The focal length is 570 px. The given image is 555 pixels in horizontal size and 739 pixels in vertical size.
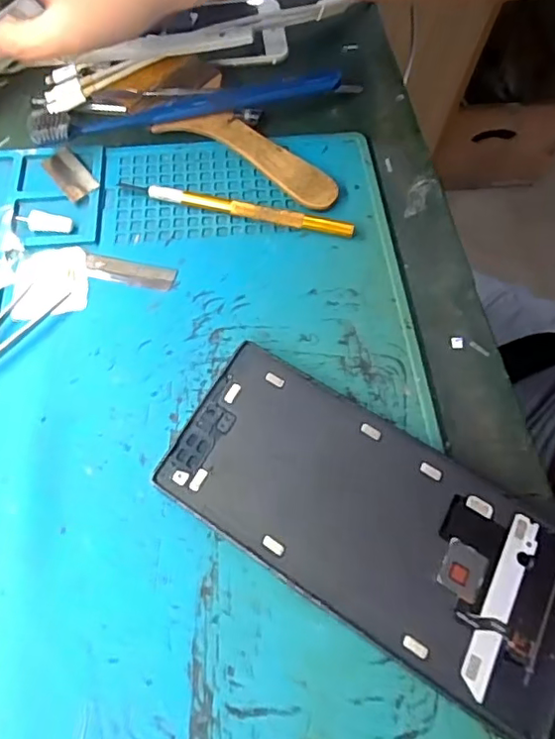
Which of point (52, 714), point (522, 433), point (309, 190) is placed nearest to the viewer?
point (52, 714)

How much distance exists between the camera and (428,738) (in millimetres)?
237

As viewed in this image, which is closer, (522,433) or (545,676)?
(545,676)

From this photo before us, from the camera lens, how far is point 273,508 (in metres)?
0.25

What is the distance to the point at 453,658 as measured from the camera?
23.7 centimetres

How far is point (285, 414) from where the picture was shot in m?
0.26

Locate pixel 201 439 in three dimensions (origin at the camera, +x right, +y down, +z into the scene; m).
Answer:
(-0.034, 0.027, 0.258)

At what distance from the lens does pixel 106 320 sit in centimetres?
28.4

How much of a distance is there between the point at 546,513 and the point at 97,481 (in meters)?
0.19

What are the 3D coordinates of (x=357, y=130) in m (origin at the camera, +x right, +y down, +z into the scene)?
(0.049, -0.148, 0.328)

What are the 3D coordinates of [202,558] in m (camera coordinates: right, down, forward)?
(-0.032, 0.072, 0.252)

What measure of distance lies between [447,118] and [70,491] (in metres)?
1.01

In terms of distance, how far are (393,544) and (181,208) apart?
0.640ft

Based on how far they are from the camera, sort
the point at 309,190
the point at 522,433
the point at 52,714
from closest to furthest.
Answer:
the point at 52,714 → the point at 522,433 → the point at 309,190

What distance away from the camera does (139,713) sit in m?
0.23

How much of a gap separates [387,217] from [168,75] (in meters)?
0.16

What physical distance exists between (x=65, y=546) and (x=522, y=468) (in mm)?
198

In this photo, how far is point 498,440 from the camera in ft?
0.90

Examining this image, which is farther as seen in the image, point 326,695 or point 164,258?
point 164,258

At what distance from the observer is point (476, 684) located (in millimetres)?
235

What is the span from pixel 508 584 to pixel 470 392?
0.08 metres

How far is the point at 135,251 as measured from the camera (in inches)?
11.69

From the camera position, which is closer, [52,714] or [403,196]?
[52,714]
